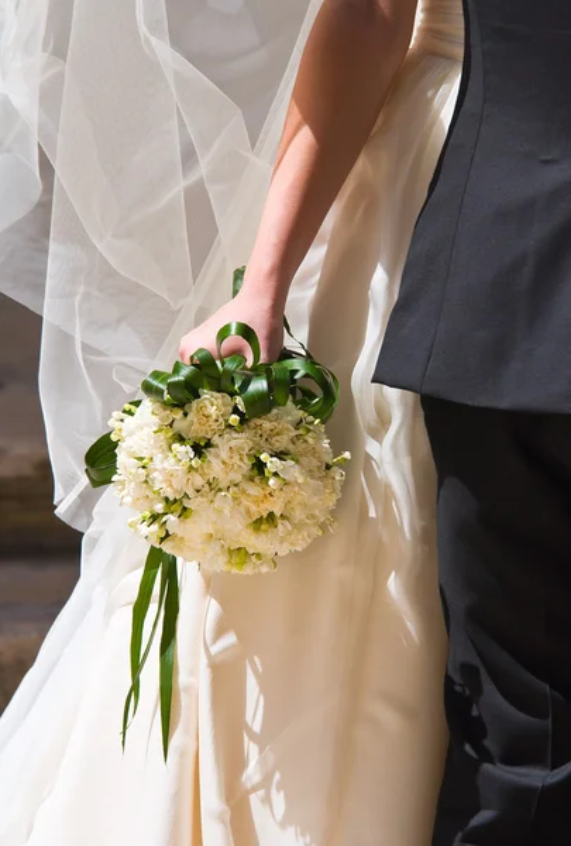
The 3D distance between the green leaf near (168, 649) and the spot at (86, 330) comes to 0.3 meters.
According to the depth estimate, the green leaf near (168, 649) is 1.7 meters from the camera.
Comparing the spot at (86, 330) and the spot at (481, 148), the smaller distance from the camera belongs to the spot at (481, 148).
